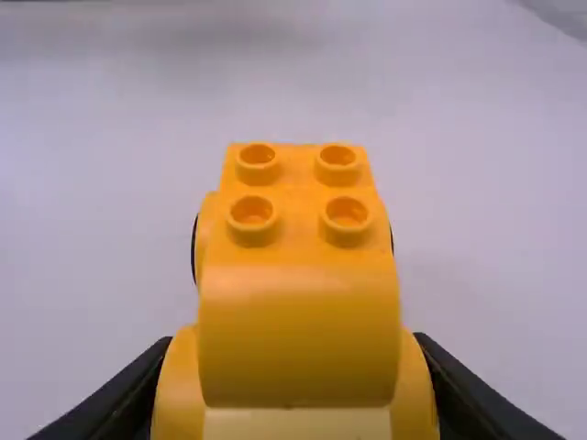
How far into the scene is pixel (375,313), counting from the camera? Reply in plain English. From where the picture was taken, pixel (375,313) is about 6.1 cm away.
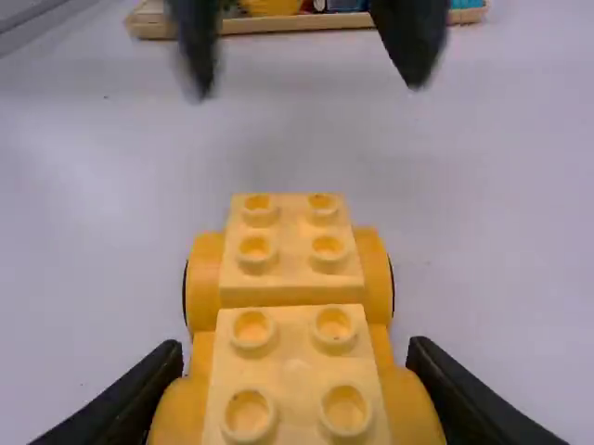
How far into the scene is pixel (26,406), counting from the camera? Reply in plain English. From where the picture was taken, pixel (26,406) is about 10.6 cm away.
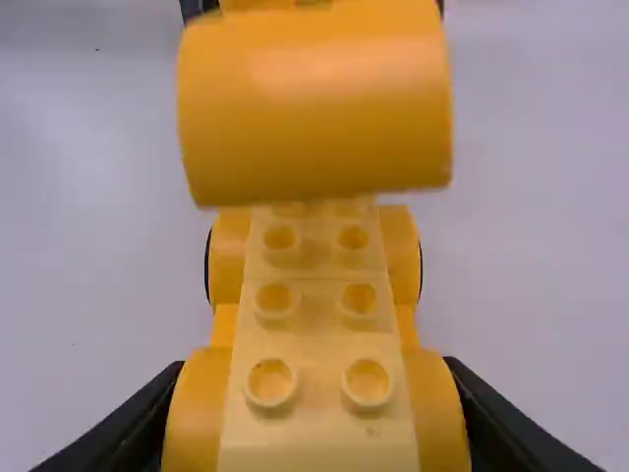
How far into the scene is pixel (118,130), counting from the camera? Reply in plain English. From where the picture was taken, pixel (118,130) is about 19.4 cm away.
